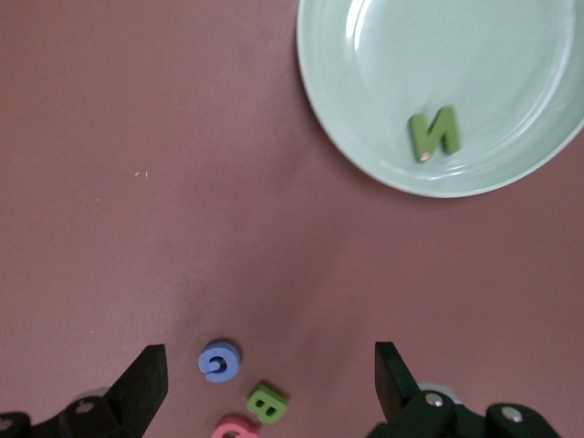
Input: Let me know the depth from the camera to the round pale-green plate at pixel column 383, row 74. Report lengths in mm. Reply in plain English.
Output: Along the camera's viewing axis, the round pale-green plate at pixel column 383, row 74 is 235 mm out.
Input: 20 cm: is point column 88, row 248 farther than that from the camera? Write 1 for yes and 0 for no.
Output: 1
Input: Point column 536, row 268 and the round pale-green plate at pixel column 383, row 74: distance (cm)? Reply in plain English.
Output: Straight-line distance, point column 536, row 268 to the round pale-green plate at pixel column 383, row 74: 19.2 cm.
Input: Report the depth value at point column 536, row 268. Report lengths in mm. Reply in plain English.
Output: Point column 536, row 268 appears at a camera distance of 275 mm.
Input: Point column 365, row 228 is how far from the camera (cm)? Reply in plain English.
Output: Point column 365, row 228 is at a depth of 26.3 cm.
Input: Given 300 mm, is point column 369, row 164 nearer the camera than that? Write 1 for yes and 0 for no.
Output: 1
